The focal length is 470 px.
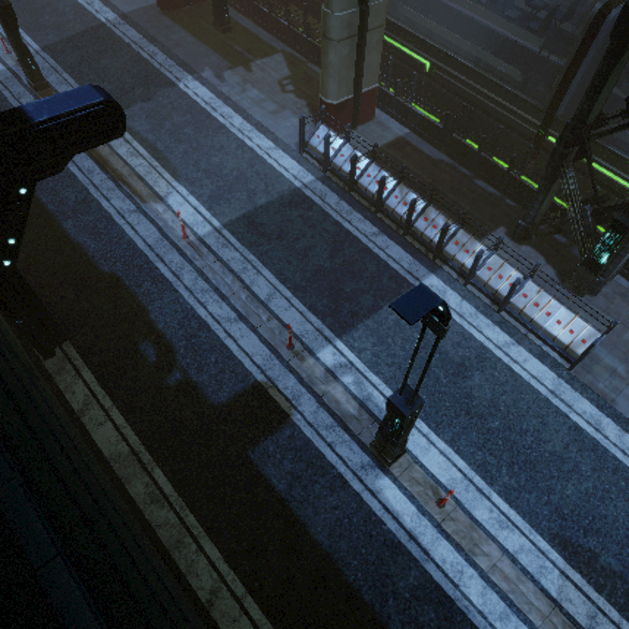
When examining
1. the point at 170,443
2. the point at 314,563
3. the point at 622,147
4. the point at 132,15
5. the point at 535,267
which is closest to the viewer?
the point at 314,563

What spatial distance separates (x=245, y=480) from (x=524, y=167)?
42.4ft

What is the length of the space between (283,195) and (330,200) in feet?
4.72

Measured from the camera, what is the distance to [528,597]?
8112mm

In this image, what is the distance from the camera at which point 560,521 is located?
900 cm

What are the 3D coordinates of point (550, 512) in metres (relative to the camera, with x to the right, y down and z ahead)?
(4.95, 4.16, 9.11)

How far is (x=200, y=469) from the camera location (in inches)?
380

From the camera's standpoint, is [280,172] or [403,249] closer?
[403,249]

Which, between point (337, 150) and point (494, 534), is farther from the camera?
point (337, 150)

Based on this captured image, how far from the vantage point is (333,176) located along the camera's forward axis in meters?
15.5

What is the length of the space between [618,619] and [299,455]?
22.7ft

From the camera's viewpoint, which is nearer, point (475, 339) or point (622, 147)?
point (475, 339)

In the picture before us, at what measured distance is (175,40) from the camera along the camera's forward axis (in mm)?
20436

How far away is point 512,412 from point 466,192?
780cm

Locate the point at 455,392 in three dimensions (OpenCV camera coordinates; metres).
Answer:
(3.36, 1.89, 10.85)

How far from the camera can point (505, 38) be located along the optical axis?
16.6 meters

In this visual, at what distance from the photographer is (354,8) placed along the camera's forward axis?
14.2 m

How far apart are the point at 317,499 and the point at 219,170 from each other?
35.4 feet

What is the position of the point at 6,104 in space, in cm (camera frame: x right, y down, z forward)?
(-1021, -683, 1738)

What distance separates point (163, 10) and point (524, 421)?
866 inches

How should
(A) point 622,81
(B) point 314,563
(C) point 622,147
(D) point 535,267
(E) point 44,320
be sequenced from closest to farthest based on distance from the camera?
(B) point 314,563 < (E) point 44,320 < (D) point 535,267 < (A) point 622,81 < (C) point 622,147

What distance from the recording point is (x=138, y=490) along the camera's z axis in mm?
9401

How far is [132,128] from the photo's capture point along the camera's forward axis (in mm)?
16817
